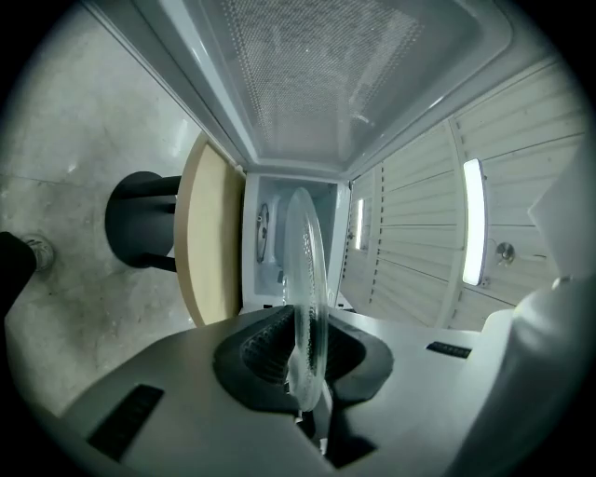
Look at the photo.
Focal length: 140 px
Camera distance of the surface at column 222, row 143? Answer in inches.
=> Approximately 6.5 inches
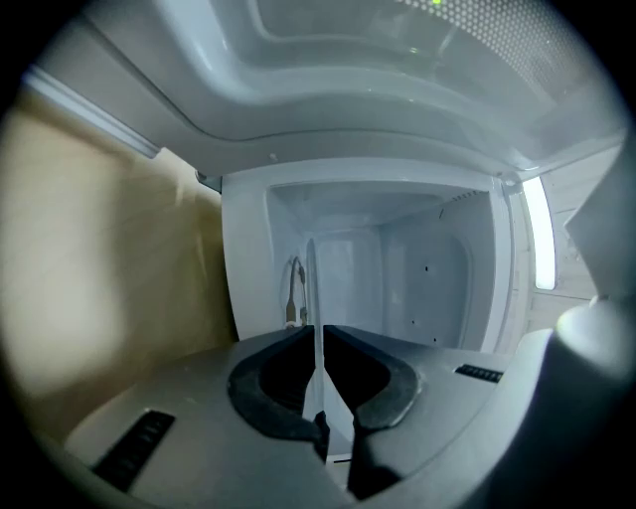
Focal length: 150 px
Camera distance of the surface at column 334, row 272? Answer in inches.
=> Approximately 14.2 inches
